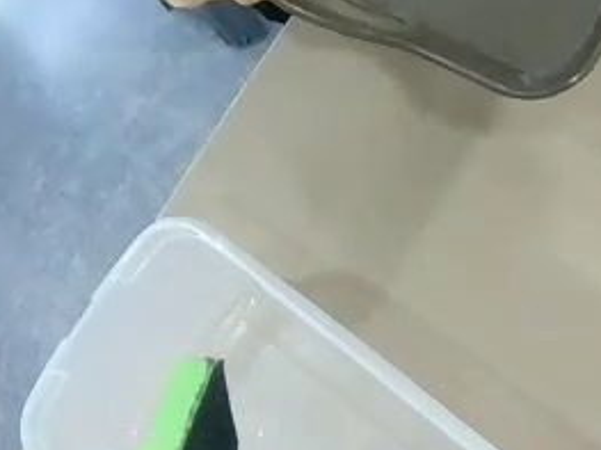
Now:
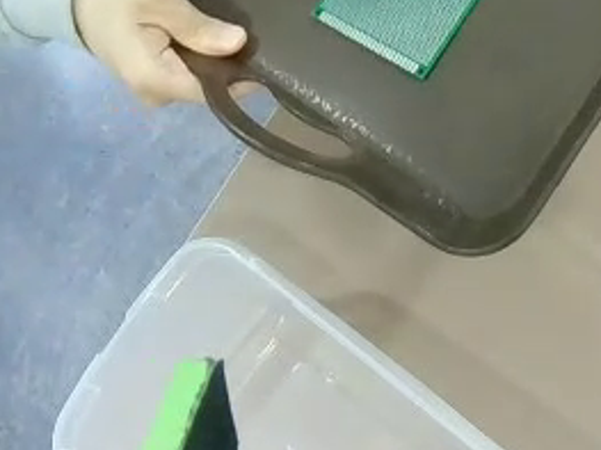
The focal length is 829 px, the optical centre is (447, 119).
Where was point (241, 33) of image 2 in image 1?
moved
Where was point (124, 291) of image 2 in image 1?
[101, 275]
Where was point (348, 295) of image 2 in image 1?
[320, 277]
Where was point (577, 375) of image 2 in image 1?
[553, 357]
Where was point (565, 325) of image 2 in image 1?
[541, 306]
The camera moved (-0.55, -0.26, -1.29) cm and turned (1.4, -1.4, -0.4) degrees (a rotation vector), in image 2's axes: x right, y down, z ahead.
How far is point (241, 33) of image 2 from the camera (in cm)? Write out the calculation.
In image 1: it moved, so can't triangulate
Depth by eye ≈ 49.2 cm
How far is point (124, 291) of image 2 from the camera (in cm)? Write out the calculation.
In image 1: (101, 275)
Lens distortion: too large to triangulate
Depth by eye ≈ 158.0 cm
